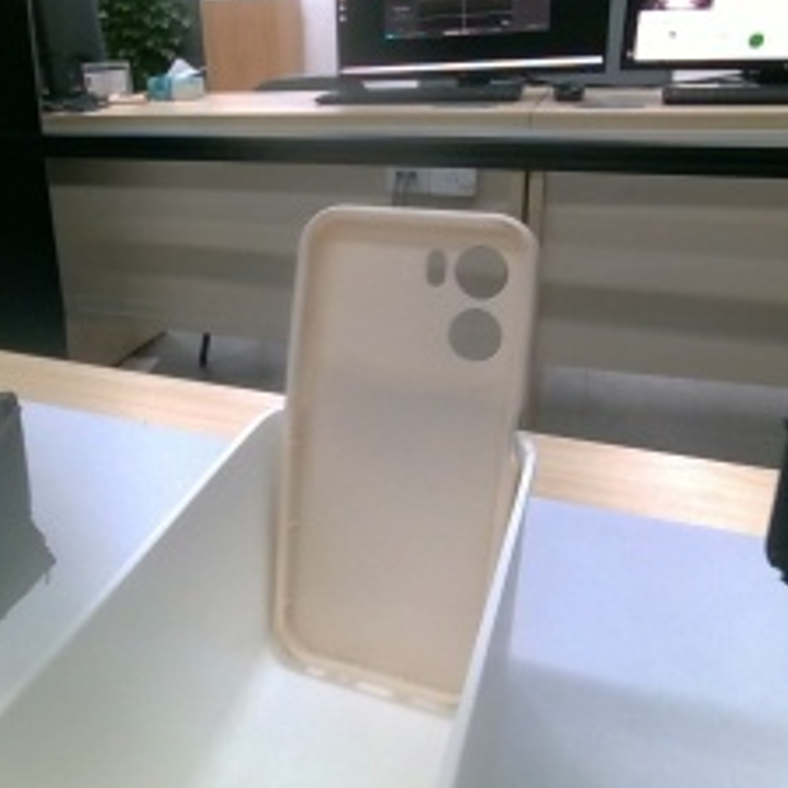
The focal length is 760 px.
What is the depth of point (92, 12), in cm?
216.9
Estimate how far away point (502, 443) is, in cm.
25.2
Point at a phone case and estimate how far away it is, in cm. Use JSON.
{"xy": [415, 295], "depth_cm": 25.8}
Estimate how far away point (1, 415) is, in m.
0.085
